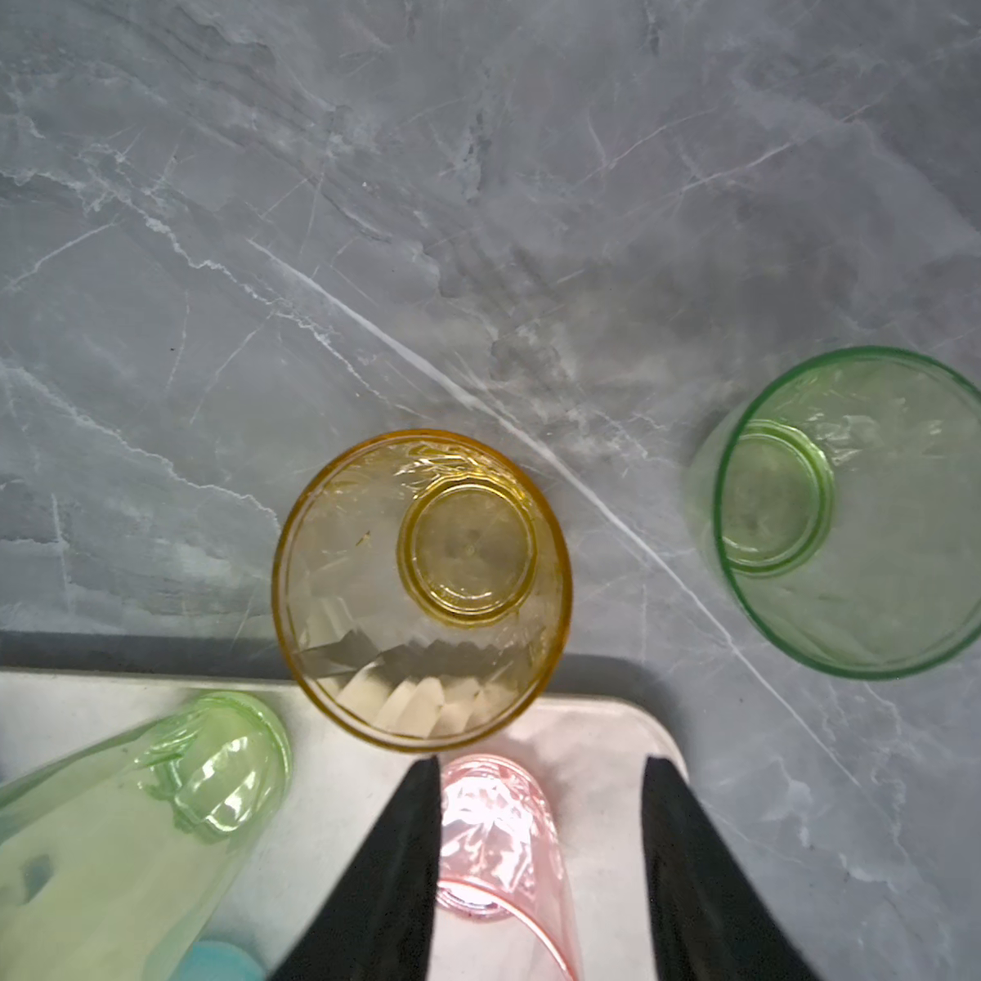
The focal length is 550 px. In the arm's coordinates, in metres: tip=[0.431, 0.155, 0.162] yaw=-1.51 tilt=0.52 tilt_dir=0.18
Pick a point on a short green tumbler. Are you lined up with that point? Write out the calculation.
Short green tumbler: at (830, 468)
Going straight down, the gripper lands at: (543, 680)
Offset right in the image ≈ 0.117 m
Offset up in the image ≈ 0.059 m
Image right, in the arm's axes = (cos(yaw), sin(yaw)) = (cos(-1.51), sin(-1.51)) = (0.061, -0.998)
Image up, in the arm's axes = (-sin(yaw), cos(yaw)) = (0.998, 0.061)
Move = offset right · image right + offset up · image up = 0.117 · (0.061, -0.998) + 0.059 · (0.998, 0.061) = (0.066, -0.113) m
Target = tip + move = (0.431, 0.155) + (0.066, -0.113) = (0.497, 0.042) m
Length of the move = √(0.066² + (-0.113)²) = 0.131 m
Lined up (within 0.02 m)? 0.131 ≥ 0.02, so no
